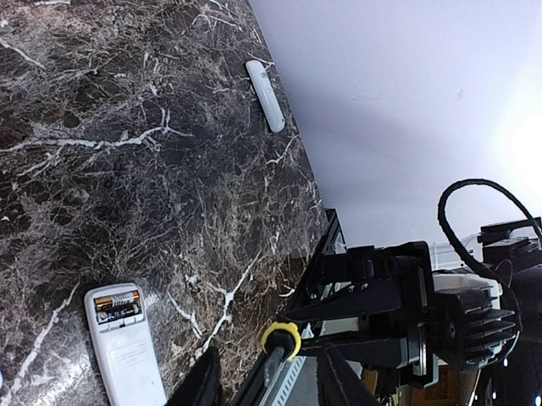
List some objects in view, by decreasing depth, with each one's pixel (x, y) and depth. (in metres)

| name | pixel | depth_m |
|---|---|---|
| white remote control | [258, 76] | 0.494 |
| white remote control | [120, 335] | 0.201 |
| battery | [109, 315] | 0.201 |
| battery | [102, 303] | 0.199 |

